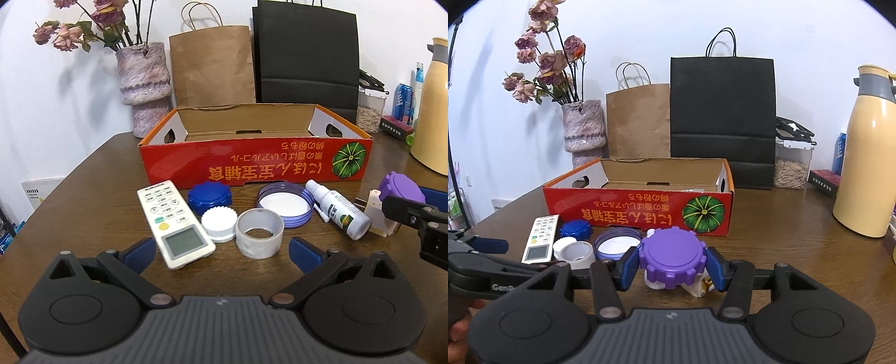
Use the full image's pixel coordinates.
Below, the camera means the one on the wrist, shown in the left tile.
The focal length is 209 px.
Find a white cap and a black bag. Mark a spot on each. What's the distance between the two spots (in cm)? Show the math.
White cap: at (219, 224), depth ≈ 20.7 cm
Black bag: at (306, 56), depth ≈ 38.1 cm
Gap in the image plane ≈ 38.9 cm
Depth gap = 38.1 − 20.7 = 17.4 cm
Total distance = √(gap in the image plane² + depth gap²) = √(38.9² + 17.4²) = 42.6 cm
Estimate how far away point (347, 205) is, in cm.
19.4
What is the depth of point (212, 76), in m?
0.457
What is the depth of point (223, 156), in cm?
25.9
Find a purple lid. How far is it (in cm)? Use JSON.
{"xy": [400, 189], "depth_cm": 12.6}
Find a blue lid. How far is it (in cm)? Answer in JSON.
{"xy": [208, 196], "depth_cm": 24.5}
